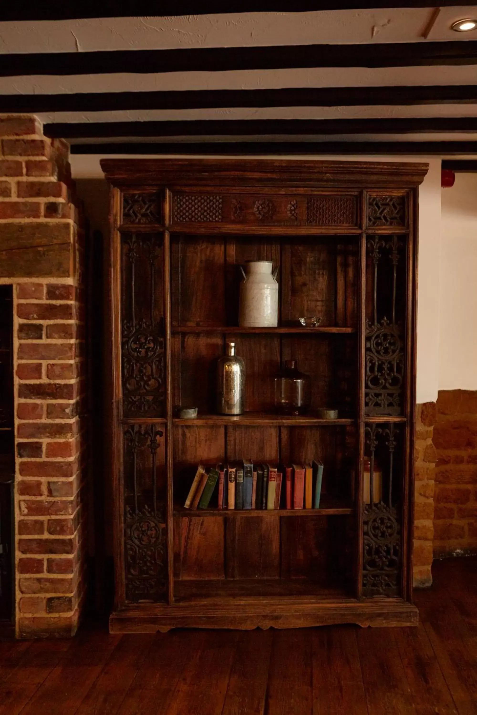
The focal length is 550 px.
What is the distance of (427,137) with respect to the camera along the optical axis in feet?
9.09

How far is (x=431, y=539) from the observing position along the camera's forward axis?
3055 mm

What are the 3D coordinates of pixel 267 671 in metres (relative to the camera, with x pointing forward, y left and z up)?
(2.33, -0.13, -1.34)

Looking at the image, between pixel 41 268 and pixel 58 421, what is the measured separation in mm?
724

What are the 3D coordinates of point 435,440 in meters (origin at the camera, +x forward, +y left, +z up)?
(3.41, -1.23, -0.52)

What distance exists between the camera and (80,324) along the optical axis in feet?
9.05

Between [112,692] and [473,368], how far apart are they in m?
2.61

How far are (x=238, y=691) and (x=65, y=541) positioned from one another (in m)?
1.03

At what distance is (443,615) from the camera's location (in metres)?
2.79

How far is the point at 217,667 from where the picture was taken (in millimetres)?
2357

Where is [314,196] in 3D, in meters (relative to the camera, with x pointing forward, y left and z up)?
(2.61, -0.36, 0.77)

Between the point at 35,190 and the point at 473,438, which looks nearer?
the point at 35,190

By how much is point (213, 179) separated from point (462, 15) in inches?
47.0

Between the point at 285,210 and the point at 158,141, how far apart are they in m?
0.80

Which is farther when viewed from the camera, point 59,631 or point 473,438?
point 473,438

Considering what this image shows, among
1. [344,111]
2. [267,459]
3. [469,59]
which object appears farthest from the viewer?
[267,459]

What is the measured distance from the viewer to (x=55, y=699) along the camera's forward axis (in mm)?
2154

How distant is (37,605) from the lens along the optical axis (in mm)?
2598

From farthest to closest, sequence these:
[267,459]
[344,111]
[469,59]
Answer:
[267,459] → [344,111] → [469,59]

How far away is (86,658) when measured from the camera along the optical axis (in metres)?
2.43

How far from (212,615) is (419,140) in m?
2.61

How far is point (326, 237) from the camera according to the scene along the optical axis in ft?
9.45
